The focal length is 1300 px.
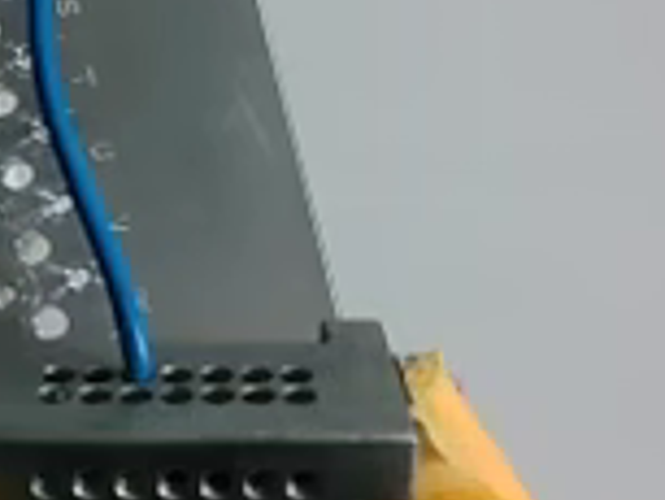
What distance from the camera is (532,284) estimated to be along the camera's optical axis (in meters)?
0.35

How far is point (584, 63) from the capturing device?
0.36 meters

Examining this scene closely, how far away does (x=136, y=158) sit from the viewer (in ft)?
1.10

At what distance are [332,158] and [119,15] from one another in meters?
0.07

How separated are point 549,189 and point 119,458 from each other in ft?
0.85

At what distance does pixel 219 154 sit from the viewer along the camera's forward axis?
13.32 inches

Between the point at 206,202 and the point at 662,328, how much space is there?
0.12m

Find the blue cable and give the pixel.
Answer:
(41, 58)

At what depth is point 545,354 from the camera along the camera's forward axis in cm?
34.9

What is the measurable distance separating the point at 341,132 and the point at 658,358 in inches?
3.95

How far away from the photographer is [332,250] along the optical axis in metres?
0.34

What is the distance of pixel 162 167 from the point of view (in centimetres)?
33.6

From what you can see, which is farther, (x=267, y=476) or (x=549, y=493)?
(x=549, y=493)

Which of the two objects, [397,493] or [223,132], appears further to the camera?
[223,132]

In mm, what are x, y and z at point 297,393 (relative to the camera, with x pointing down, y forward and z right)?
(13, 116, -3)

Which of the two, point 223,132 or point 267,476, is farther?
point 223,132

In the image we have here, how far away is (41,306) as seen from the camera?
1.070 feet

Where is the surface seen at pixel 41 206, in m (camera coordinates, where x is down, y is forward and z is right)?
(-0.011, 0.329, -0.074)
